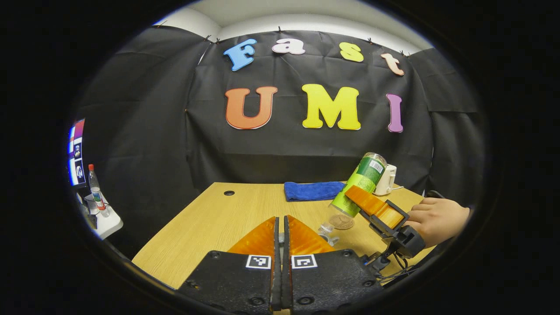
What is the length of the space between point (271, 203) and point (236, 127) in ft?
1.64

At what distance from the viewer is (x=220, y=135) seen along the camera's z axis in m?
0.75

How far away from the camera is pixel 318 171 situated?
2.446 feet

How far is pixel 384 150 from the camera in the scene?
695 millimetres

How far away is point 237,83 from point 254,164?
589 mm

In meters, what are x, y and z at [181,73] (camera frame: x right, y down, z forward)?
(-0.644, -0.657, 0.566)

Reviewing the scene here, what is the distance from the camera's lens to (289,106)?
72.2 cm

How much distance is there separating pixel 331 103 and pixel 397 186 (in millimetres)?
677

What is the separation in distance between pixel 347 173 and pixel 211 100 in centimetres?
96.8

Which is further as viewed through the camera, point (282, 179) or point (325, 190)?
point (282, 179)

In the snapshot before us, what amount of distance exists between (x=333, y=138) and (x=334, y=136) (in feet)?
0.05

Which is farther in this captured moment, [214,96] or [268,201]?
[214,96]

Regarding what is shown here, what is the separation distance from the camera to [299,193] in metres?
0.61

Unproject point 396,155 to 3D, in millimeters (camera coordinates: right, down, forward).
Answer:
(783, -44, 691)

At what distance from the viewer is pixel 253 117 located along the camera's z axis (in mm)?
742

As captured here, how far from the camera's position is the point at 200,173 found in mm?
797

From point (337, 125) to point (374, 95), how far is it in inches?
15.29

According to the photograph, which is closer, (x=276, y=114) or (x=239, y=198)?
(x=239, y=198)

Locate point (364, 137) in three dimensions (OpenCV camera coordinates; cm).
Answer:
(49.4, -15.3, 69.2)

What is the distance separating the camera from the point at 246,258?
0.06 meters

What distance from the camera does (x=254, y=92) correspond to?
0.73 meters
